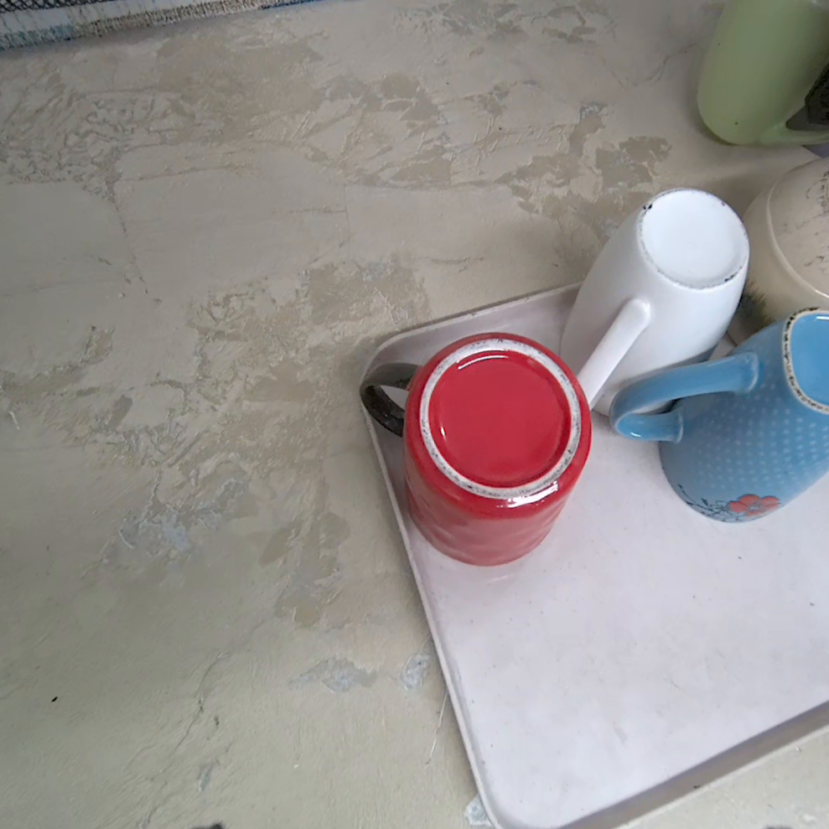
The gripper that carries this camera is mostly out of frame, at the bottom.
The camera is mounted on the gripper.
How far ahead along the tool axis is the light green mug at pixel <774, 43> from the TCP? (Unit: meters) About 0.362 meters along the axis.
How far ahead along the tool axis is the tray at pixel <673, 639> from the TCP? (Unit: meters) About 0.169 meters along the axis.
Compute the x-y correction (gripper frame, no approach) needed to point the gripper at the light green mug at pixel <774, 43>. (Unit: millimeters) To center the light green mug at pixel <774, 43> on the tool axis, the gripper moves 170 millimeters to the right and 160 millimeters up.
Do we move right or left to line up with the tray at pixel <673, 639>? It's right for the tray at pixel <673, 639>.
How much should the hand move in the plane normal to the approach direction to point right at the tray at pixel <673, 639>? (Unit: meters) The in-plane displacement from the gripper axis to the tray at pixel <673, 639> amounts to 0.092 meters to the right and 0.114 meters down.
